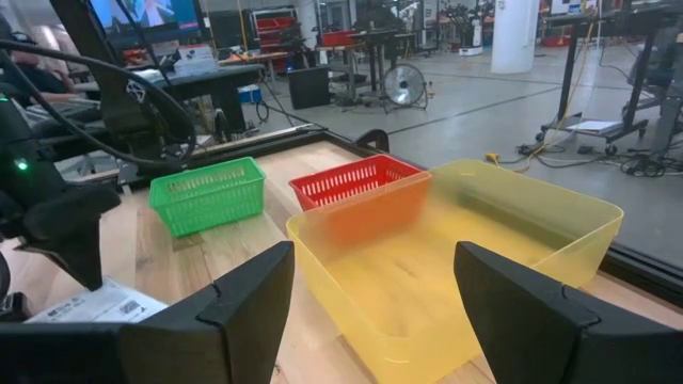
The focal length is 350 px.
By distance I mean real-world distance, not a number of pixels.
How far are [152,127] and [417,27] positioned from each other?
187.97 inches

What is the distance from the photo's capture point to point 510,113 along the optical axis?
3.81 m

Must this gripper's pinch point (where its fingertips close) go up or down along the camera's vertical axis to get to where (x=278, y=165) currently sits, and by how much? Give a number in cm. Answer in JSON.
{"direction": "up", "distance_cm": 7.5}

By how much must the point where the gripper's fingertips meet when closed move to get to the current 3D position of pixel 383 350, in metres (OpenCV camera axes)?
(0.014, 0.077, 0.102)

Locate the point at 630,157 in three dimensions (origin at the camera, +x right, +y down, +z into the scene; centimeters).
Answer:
(213.1, -27.6, 254.2)

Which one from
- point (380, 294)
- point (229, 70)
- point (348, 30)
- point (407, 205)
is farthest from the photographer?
point (348, 30)

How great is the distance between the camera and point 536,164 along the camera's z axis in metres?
2.63

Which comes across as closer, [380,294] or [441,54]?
[380,294]

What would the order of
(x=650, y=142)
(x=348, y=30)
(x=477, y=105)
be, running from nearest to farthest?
(x=650, y=142)
(x=477, y=105)
(x=348, y=30)

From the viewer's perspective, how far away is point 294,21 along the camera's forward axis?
439.4cm

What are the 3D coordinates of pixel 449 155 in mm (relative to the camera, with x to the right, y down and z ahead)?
(919, -338, 2975)

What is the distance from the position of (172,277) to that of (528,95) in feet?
15.54

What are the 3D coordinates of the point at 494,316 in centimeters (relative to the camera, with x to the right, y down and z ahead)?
(3.7, 3.0, 8.4)

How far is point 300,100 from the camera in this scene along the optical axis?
485.0 cm

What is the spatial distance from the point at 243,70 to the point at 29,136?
2.932 ft

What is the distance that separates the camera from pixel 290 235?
32.3 centimetres

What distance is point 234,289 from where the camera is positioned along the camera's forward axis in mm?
71

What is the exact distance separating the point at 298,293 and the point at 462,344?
16.6cm

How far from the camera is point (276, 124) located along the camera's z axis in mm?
4461

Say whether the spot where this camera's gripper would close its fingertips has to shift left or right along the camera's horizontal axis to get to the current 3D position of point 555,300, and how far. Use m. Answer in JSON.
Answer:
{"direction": "right", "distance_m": 0.031}

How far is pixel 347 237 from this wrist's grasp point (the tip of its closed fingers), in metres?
0.28

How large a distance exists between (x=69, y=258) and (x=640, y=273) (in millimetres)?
532

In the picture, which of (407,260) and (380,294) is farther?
(407,260)

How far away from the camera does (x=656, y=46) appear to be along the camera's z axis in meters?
2.47

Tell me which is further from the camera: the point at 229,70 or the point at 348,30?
the point at 348,30

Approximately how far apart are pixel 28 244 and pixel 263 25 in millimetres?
4619

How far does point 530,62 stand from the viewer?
4695 mm
